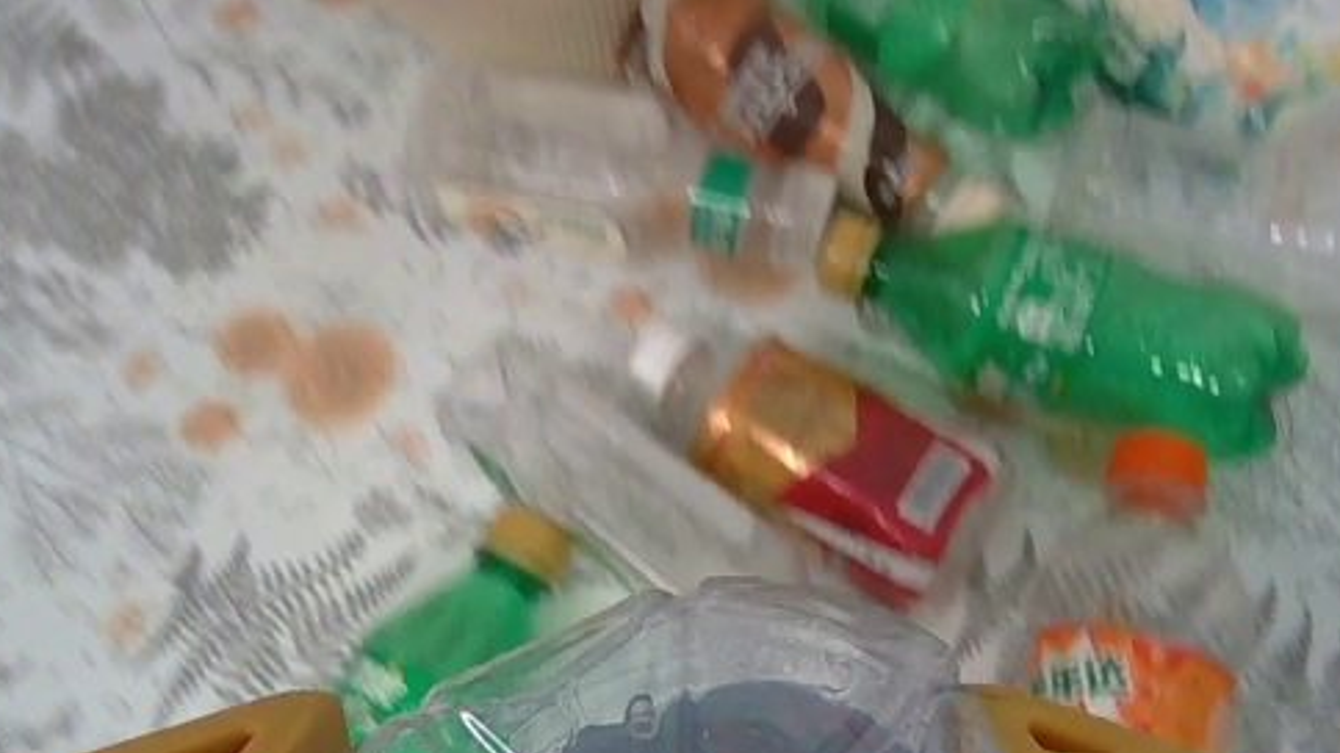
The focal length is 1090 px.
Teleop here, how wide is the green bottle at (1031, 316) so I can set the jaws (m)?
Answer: 0.06 meters or so.
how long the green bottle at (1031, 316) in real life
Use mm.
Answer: It's about 154 millimeters long.
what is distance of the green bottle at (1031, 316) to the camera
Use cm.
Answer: I'd estimate 36 centimeters.
